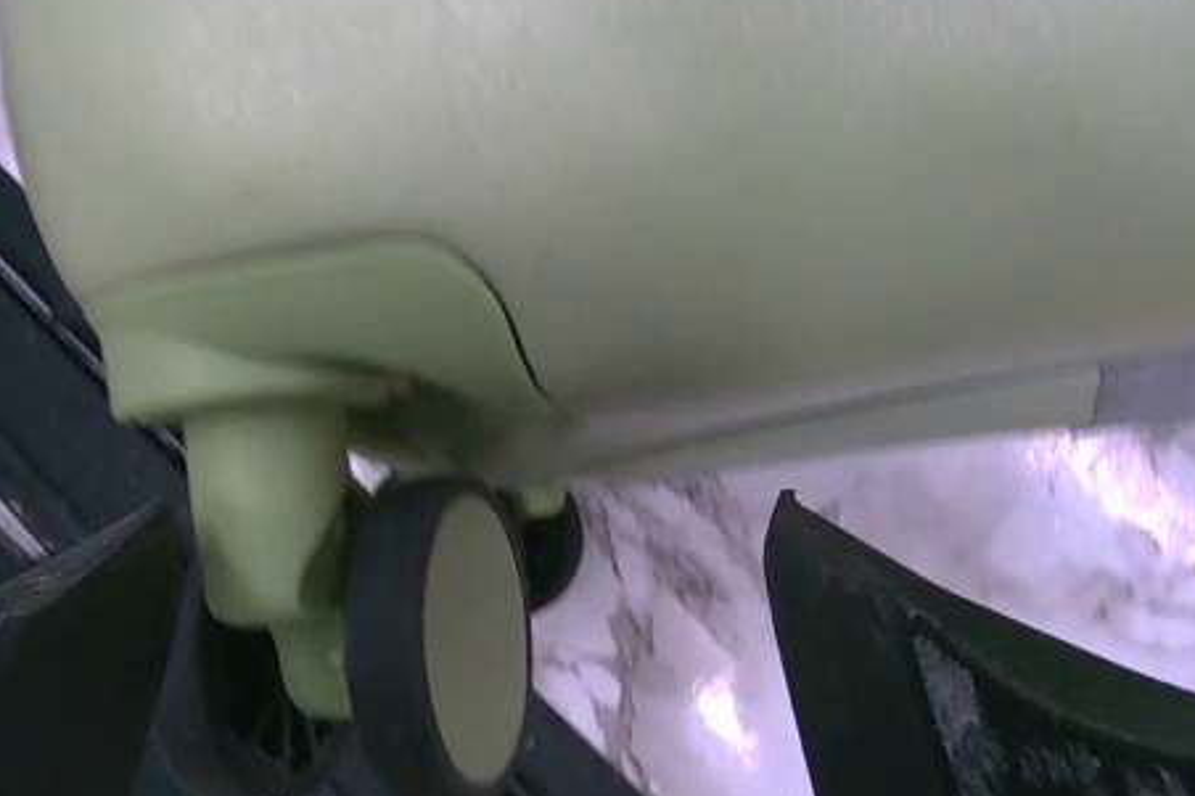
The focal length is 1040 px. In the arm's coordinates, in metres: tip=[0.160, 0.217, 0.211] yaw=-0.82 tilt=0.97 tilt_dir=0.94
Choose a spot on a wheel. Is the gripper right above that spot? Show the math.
Wheel: pixel (453, 638)
Spot straight below the gripper: (658, 492)
Gap right in the picture ≈ -0.006 m
Gap up in the picture ≈ -0.018 m
Picture right, in the arm's axes = (cos(yaw), sin(yaw)) = (cos(-0.82), sin(-0.82)) = (0.682, -0.731)
Picture up, in the arm's axes = (-sin(yaw), cos(yaw)) = (0.731, 0.682)
Move = gap right * picture right + gap up * picture up = -0.006 * (0.682, -0.731) + (-0.018) * (0.731, 0.682) = (-0.017, -0.008) m
Target = tip + move = (0.160, 0.217) + (-0.017, -0.008) = (0.143, 0.209) m
Distance to move = sqrt((-0.017)^2 + (-0.008)^2) = 0.019 m
Lined up (within 0.02 m)? 0.019 < 0.02, so yes
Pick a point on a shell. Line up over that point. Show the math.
Shell: pixel (717, 46)
Spot straight below the gripper: (658, 492)
Gap right in the picture ≈ 0.039 m
Gap up in the picture ≈ 0.054 m
Picture right, in the arm's axes = (cos(yaw), sin(yaw)) = (cos(-0.82), sin(-0.82)) = (0.682, -0.731)
Picture up, in the arm's axes = (-sin(yaw), cos(yaw)) = (0.731, 0.682)
Move = gap right * picture right + gap up * picture up = 0.039 * (0.682, -0.731) + 0.054 * (0.731, 0.682) = (0.066, 0.008) m
Target = tip + move = (0.160, 0.217) + (0.066, 0.008) = (0.226, 0.225) m
Distance to move = sqrt(0.066^2 + 0.008^2) = 0.066 m
Lined up before moving (within 0.02 m)? 0.066 >= 0.02, so no
